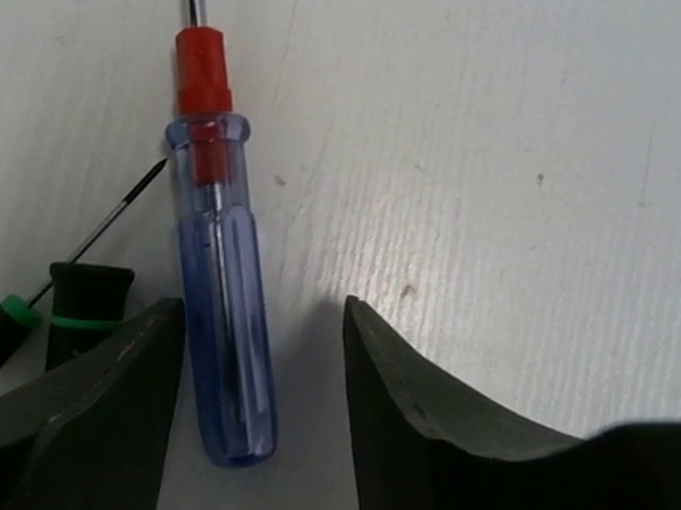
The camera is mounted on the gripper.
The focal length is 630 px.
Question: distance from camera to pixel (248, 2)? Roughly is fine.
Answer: Approx. 16 cm.

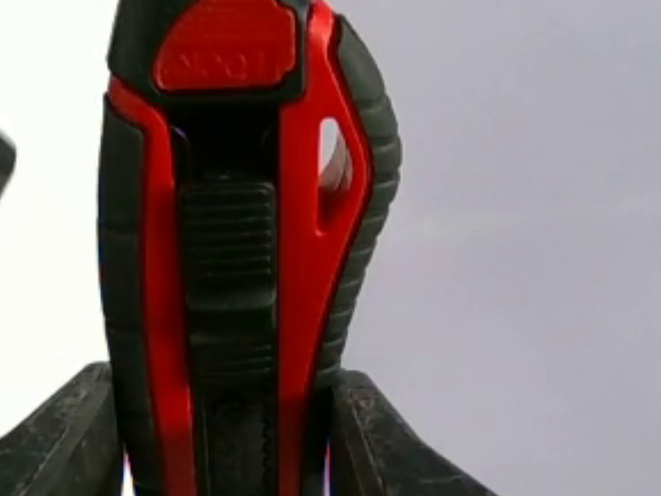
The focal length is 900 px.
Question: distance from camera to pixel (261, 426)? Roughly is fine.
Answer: Approx. 13 cm.

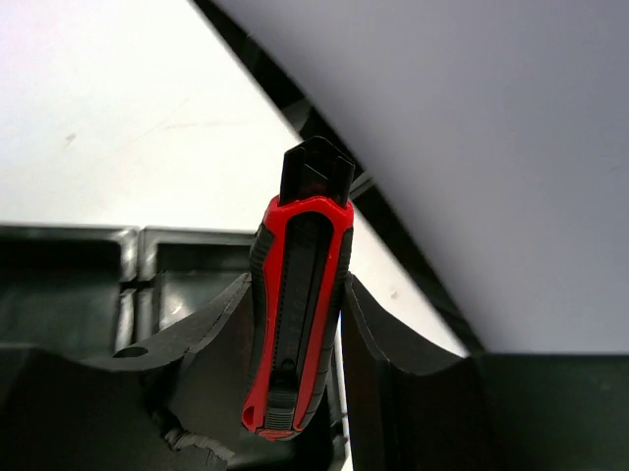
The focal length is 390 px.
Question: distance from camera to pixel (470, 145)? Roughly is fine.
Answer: Approx. 27 cm.

